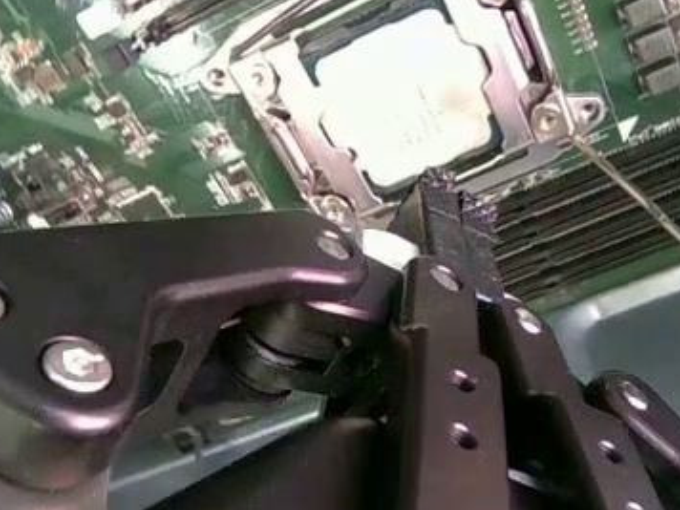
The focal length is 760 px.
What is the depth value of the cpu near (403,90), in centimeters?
21.3cm.
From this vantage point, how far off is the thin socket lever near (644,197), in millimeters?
232mm.
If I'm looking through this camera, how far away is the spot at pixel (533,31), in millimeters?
205mm.
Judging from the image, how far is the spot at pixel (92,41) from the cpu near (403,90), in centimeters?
9.0cm.
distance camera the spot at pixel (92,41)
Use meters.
0.221m.
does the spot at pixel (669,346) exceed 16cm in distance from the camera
Yes.
